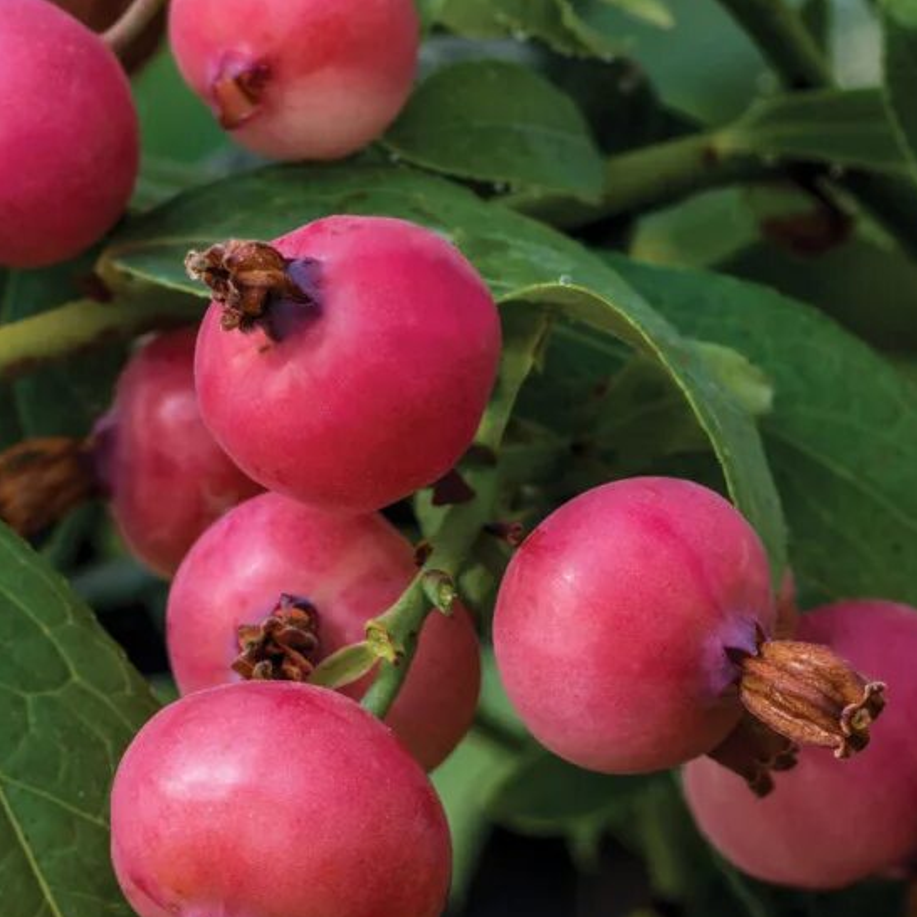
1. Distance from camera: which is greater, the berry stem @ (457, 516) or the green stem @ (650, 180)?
The green stem.
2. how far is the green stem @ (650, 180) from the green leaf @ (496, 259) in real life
Approx. 3.9 cm.
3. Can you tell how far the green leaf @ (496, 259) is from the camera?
Approx. 11.4 cm.
